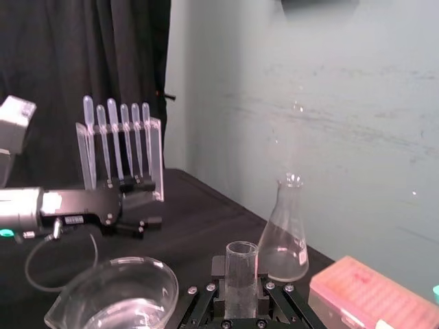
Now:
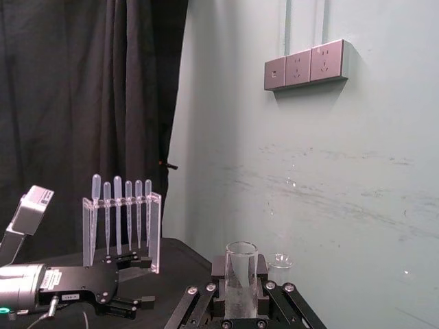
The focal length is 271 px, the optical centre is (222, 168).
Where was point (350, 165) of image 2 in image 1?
[366, 84]
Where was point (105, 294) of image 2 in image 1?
[109, 216]
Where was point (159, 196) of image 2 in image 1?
[158, 121]
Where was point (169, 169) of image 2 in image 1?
[167, 100]
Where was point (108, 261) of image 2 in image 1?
[110, 185]
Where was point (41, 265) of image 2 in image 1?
[38, 188]
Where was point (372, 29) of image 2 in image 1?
out of view
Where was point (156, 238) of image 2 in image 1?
[158, 166]
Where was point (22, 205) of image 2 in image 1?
[1, 119]
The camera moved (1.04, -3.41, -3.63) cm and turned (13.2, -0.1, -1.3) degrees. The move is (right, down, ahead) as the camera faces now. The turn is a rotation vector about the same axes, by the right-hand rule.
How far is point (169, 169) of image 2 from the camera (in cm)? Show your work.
In image 1: (167, 100)
Lens distortion: small
Without the rotation = (167, 100) rotated by (-13.2, 0.1, 1.3) degrees = (170, 163)
Disparity in y = 163 − 169 = -6 px, too small to triangulate
Depth ≈ 163.3 cm
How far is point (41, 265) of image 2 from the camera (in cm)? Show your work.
In image 1: (38, 188)
Lens distortion: small
Without the rotation = (38, 188) rotated by (-13.2, 0.1, 1.3) degrees = (30, 248)
Disparity in y = 248 − 265 = -17 px
Pixels from centre = 248 − 168 = 80 px
Depth = (focal length × move down − pixels from centre × move ahead) / disparity = (271 × (-3.41) − 80 × (-3.63)) / (-17) = (-924.11 − (-290.4)) / (-17) = -633.71 / (-17) = 37.3 cm
